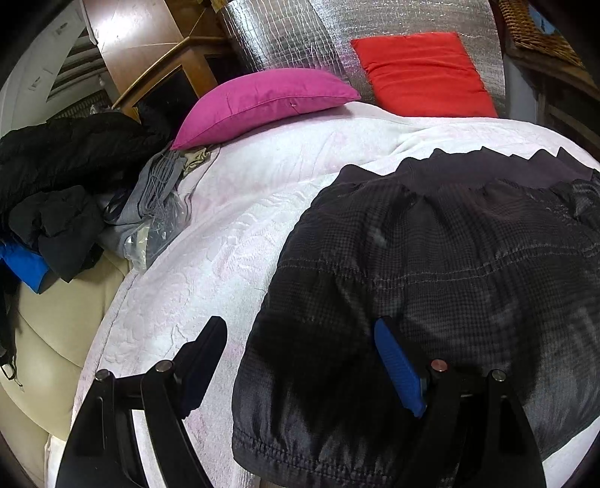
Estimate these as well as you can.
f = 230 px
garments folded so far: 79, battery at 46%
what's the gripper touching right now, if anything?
looks like the black garment, with one finger
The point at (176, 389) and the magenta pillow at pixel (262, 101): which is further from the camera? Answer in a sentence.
Of the pair the point at (176, 389) and the magenta pillow at pixel (262, 101), the one farther out is the magenta pillow at pixel (262, 101).
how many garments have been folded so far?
79 garments
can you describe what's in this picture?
a gripper reaches over a bed with a white cover, where a black shiny garment is laid out in front of a magenta pillow and a red one, with a pile of dark clothes on a cream seat to the left.
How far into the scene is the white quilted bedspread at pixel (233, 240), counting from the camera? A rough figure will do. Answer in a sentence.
The depth at the white quilted bedspread at pixel (233, 240) is 12 in.
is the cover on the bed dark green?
no, the cover on the bed is white.
